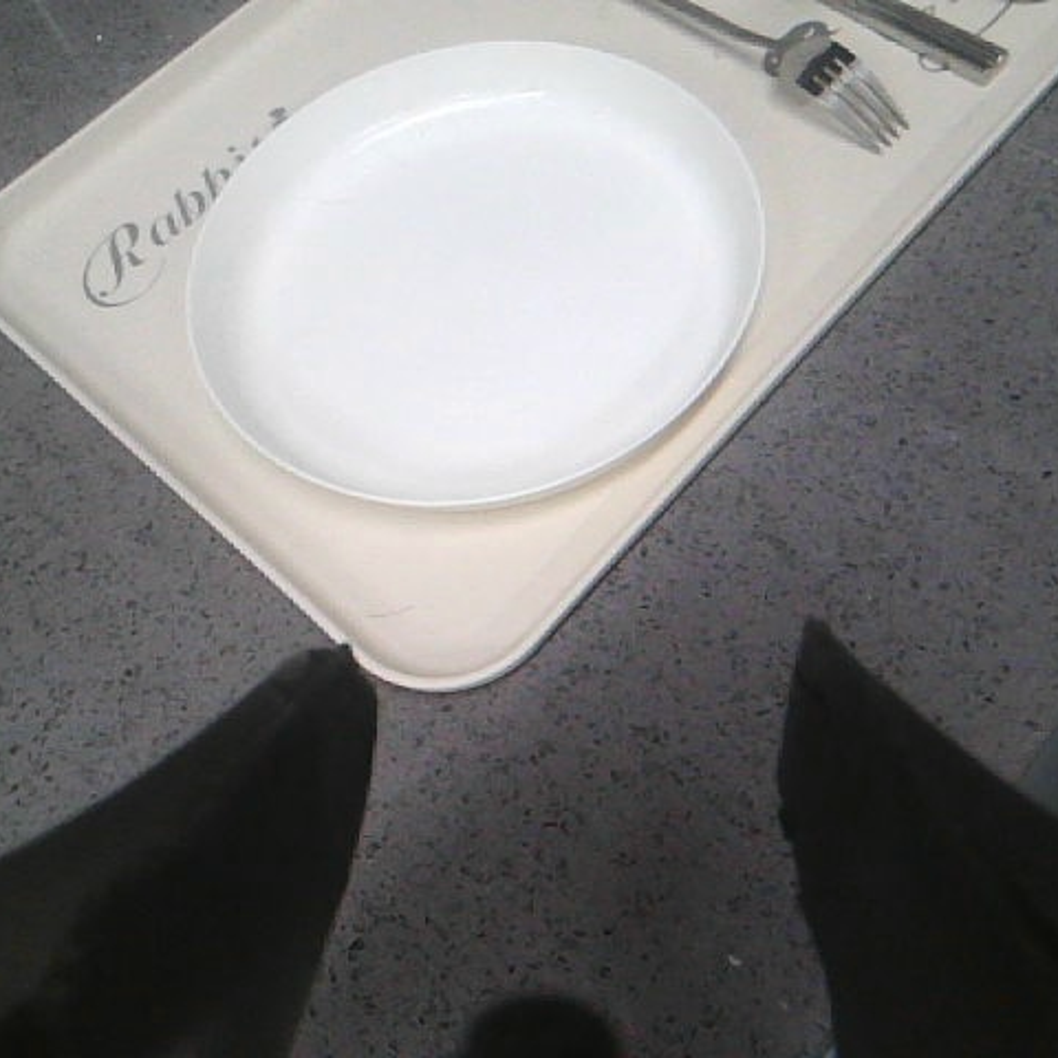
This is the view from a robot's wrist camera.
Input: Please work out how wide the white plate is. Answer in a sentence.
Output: I'd say 7.2 in.
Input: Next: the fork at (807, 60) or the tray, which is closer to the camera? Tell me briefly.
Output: The tray, it seems.
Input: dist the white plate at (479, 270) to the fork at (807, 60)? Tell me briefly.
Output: approx 5.4 in
